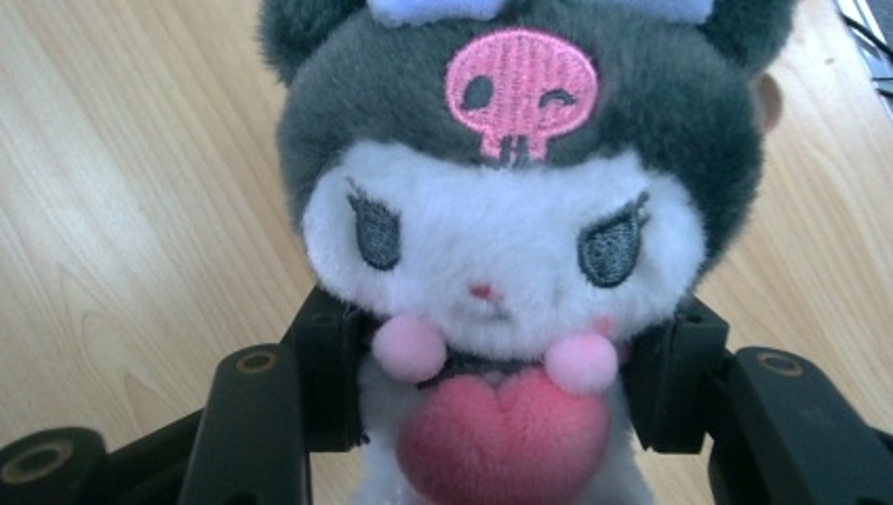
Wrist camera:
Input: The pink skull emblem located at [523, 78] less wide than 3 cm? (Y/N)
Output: Y.
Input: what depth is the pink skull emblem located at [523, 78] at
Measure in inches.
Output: That's 2.4 in.
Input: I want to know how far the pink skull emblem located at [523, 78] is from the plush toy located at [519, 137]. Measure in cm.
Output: Roughly 0.8 cm.
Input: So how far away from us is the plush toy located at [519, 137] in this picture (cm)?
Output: The camera is 6.3 cm from the plush toy located at [519, 137].
